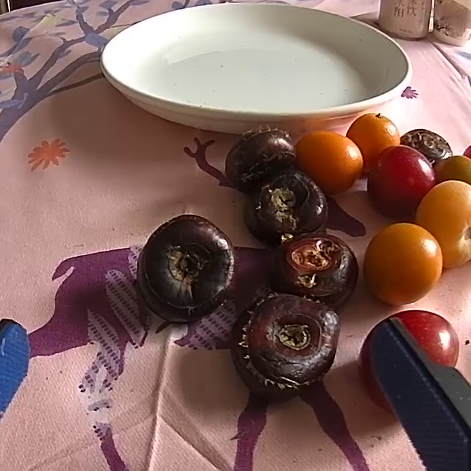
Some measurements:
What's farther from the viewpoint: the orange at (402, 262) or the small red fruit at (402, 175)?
small red fruit

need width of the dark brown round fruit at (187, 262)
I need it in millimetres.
45

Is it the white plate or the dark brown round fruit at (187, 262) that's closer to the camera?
dark brown round fruit

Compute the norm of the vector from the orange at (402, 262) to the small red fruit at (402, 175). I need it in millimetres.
61

